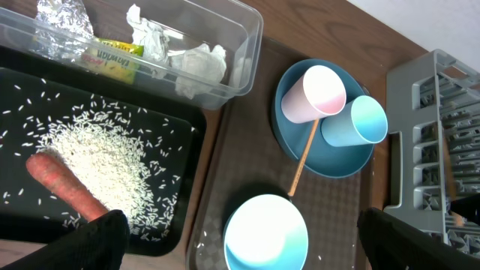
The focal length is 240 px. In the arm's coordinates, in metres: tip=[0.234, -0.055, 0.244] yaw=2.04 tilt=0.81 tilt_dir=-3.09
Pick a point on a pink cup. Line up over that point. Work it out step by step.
Pink cup: at (313, 100)
Going straight down, the gripper lands at: (165, 206)
Gap right in the image ≈ 0.186 m
Gap up in the image ≈ 0.151 m
Image right, in the arm's axes = (cos(yaw), sin(yaw)) = (cos(2.04), sin(2.04)) = (-0.452, 0.892)
Image up, in the arm's axes = (-sin(yaw), cos(yaw)) = (-0.892, -0.452)
Move = gap right × image right + gap up × image up = 0.186 × (-0.452, 0.892) + 0.151 × (-0.892, -0.452) = (-0.219, 0.098) m
Target = tip + move = (0.234, -0.055) + (-0.219, 0.098) = (0.015, 0.043) m
Distance to move = √((-0.219)² + 0.098²) = 0.240 m
Lined up before the move (within 0.02 m)? 0.240 ≥ 0.02, so no
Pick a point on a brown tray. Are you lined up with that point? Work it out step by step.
Brown tray: at (252, 168)
Going straight down, the gripper lands at: (165, 206)
Gap right in the image ≈ 0.124 m
Gap up in the image ≈ 0.057 m
Image right, in the arm's axes = (cos(yaw), sin(yaw)) = (cos(2.04), sin(2.04)) = (-0.452, 0.892)
Image up, in the arm's axes = (-sin(yaw), cos(yaw)) = (-0.892, -0.452)
Move = gap right × image right + gap up × image up = 0.124 × (-0.452, 0.892) + 0.057 × (-0.892, -0.452) = (-0.107, 0.085) m
Target = tip + move = (0.234, -0.055) + (-0.107, 0.085) = (0.127, 0.030) m
Distance to move = √((-0.107)² + 0.085²) = 0.137 m
Lined up (within 0.02 m)? 0.137 ≥ 0.02, so no
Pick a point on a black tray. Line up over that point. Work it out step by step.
Black tray: at (24, 224)
Going straight down, the gripper lands at: (165, 206)
Gap right in the image ≈ -0.146 m
Gap up in the image ≈ -0.019 m
Image right, in the arm's axes = (cos(yaw), sin(yaw)) = (cos(2.04), sin(2.04)) = (-0.452, 0.892)
Image up, in the arm's axes = (-sin(yaw), cos(yaw)) = (-0.892, -0.452)
Move = gap right × image right + gap up × image up = -0.146 × (-0.452, 0.892) + (-0.019) × (-0.892, -0.452) = (0.083, -0.122) m
Target = tip + move = (0.234, -0.055) + (0.083, -0.122) = (0.317, -0.177) m
Distance to move = √(0.083² + (-0.122)²) = 0.148 m
Lined up before the move (within 0.02 m)? 0.148 ≥ 0.02, so no
